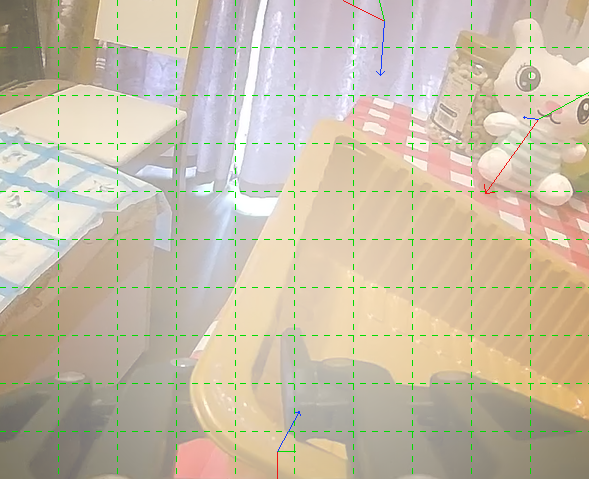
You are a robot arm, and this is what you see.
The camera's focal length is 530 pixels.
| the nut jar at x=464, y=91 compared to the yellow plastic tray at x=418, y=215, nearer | the yellow plastic tray |
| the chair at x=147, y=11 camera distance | 130.4 centimeters |
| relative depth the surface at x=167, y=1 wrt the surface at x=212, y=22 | -23.7 centimeters |
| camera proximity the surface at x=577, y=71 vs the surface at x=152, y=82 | the surface at x=577, y=71 |
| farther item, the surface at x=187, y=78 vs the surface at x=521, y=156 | the surface at x=187, y=78 |
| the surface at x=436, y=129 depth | 62.1 centimeters |
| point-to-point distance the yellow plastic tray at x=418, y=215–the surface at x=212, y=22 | 143.1 centimeters |
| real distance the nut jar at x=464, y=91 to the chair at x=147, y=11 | 104.8 centimeters |
